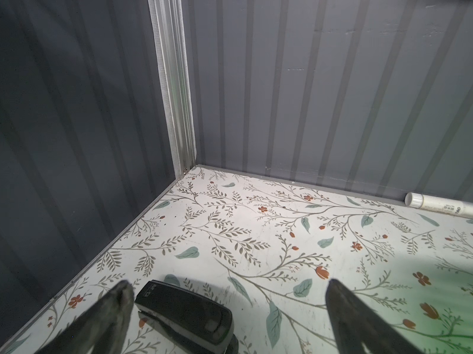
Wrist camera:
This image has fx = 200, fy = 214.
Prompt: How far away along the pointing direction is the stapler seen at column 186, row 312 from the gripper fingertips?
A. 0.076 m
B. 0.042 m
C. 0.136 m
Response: B

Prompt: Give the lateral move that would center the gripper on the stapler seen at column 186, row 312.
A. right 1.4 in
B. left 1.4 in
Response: B

